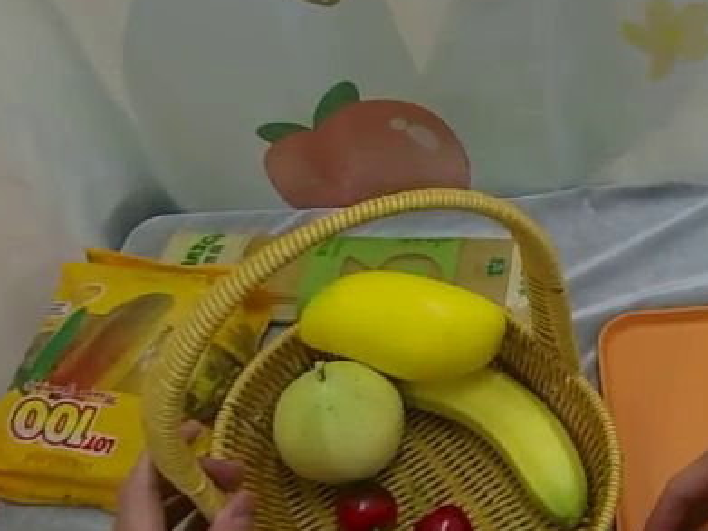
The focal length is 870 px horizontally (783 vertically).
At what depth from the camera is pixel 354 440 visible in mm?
498

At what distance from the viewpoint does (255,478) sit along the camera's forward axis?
537 mm

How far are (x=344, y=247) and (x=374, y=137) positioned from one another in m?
0.097

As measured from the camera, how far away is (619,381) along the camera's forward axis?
55.1cm

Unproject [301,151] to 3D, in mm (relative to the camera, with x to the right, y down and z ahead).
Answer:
(-38, -98, 698)

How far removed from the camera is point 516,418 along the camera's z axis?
20.18 inches

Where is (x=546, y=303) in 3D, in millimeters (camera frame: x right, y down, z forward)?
(102, 23, 459)

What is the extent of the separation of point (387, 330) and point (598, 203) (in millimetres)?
253

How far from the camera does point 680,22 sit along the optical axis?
538 millimetres

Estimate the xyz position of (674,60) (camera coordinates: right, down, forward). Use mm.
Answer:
(215, -156, 562)

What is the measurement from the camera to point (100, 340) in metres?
0.589

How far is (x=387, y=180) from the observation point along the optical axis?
702 millimetres

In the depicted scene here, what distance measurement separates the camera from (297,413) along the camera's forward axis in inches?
19.78

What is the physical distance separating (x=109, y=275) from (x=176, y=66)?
17.1cm

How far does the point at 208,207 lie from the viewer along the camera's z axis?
0.758m
